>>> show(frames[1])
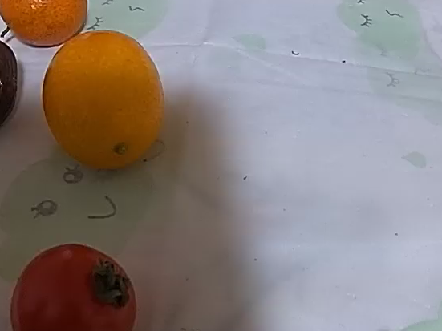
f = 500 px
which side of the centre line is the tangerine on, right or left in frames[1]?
left
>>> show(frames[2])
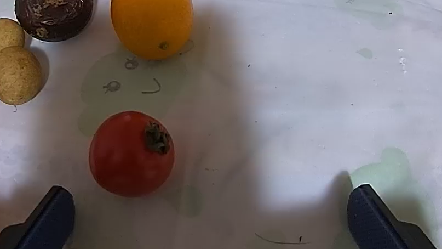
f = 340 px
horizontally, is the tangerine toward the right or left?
left
